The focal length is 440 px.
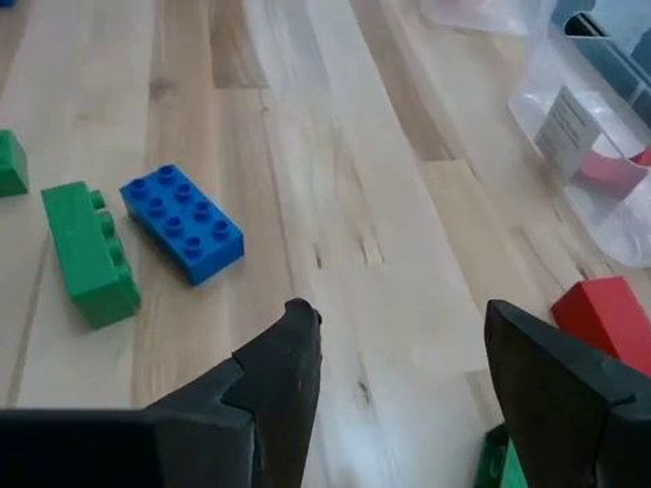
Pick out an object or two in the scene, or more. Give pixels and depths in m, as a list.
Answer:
- blue eight-stud brick (181, 222): 0.227 m
- green brick (90, 254): 0.201 m
- red brick (615, 330): 0.204 m
- green block (499, 460): 0.176 m

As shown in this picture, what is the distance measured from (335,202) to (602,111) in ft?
0.881

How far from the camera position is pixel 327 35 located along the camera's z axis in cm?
38.7

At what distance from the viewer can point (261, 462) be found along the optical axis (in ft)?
0.221

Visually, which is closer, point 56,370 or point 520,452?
point 520,452

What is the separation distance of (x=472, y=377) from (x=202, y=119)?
0.236 metres

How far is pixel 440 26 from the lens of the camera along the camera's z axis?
0.423 metres

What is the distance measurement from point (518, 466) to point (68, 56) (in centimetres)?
38.1

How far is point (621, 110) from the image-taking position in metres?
0.369

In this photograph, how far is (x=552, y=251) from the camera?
26.8 cm

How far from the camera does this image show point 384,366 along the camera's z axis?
21.3cm

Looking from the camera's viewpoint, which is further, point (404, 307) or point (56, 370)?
point (404, 307)

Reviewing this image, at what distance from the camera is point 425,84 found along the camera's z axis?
14.20 inches

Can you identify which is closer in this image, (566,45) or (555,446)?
(555,446)

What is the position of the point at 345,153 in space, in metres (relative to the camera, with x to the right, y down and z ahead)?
(0.014, -0.061, 0.300)

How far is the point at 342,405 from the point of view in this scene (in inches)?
7.90

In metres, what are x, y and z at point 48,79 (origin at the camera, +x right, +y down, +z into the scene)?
(-0.189, -0.112, 0.313)

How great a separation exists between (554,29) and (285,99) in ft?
1.043
